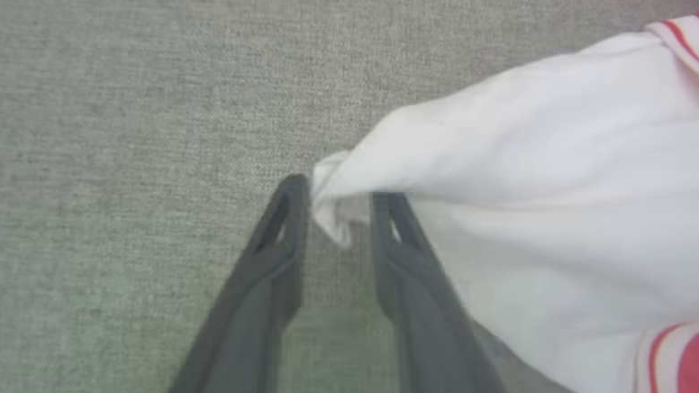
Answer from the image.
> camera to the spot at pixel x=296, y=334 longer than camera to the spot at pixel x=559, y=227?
Yep
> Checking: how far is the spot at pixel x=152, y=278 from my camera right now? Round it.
13 cm
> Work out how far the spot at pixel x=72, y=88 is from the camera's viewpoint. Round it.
13 cm
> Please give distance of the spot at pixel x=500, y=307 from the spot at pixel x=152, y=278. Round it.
9 cm
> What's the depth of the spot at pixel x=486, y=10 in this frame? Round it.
15 cm
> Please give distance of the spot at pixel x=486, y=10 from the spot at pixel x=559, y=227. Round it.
9 cm
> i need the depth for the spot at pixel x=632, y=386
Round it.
12 cm
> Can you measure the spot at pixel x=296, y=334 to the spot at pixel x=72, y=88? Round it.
10 cm
